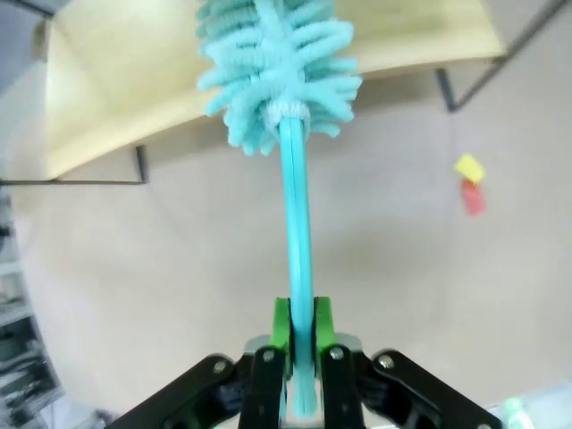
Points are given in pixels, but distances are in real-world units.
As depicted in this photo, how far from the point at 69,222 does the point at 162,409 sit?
55.4 cm

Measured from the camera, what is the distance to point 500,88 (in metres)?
0.285

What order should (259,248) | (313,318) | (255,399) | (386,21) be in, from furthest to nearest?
(259,248) → (386,21) → (313,318) → (255,399)

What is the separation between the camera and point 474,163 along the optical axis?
1.007 feet

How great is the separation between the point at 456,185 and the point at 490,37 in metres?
0.188

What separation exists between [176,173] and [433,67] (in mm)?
341

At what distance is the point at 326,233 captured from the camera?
369 millimetres

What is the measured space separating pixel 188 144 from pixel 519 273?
444 mm

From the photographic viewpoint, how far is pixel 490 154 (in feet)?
0.984

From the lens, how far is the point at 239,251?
15.96 inches

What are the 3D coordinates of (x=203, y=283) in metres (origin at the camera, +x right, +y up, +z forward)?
(-0.098, -0.081, 0.428)

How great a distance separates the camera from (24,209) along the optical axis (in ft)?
1.855

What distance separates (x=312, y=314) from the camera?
126mm

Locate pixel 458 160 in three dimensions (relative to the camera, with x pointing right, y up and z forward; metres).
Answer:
(0.198, 0.068, 0.313)

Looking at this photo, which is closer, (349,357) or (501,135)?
(349,357)

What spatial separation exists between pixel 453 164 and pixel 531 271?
0.521 ft

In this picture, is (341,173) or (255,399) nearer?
(255,399)

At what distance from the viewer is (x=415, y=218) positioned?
1.100ft

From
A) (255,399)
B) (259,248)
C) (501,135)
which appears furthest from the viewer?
(259,248)

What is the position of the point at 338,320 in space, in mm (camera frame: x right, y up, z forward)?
(74, -116, 374)

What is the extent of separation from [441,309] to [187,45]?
370mm

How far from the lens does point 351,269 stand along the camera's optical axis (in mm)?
363

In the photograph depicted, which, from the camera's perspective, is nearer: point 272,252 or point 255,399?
point 255,399
